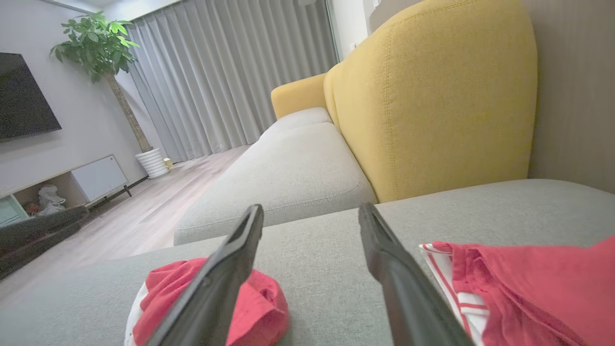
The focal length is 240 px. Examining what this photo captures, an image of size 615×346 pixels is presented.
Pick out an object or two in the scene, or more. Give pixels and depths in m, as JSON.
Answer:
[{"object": "garment", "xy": [259, 298], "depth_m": 0.177}]

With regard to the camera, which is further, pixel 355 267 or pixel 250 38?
pixel 250 38

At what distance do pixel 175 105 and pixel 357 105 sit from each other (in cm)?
380.7

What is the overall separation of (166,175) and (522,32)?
12.100 ft

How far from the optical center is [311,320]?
0.22 meters

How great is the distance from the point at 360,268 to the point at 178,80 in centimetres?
412.2

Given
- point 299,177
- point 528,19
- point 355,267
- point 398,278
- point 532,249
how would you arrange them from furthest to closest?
point 299,177 > point 528,19 > point 355,267 > point 532,249 > point 398,278

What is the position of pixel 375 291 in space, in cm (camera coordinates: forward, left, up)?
(23.3, -6.6, -9.9)

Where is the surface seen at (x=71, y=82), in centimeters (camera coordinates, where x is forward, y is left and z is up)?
(249.8, 262.2, 122.0)

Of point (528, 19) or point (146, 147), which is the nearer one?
point (528, 19)

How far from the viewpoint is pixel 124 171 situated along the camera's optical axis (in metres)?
2.98

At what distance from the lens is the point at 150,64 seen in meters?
3.34

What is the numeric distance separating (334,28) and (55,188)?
344.3 centimetres

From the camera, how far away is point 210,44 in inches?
129.06

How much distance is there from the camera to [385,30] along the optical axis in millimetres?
443

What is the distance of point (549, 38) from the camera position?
388 mm

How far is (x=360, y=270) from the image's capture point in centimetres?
26.3

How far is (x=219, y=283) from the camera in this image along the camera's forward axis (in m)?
0.07
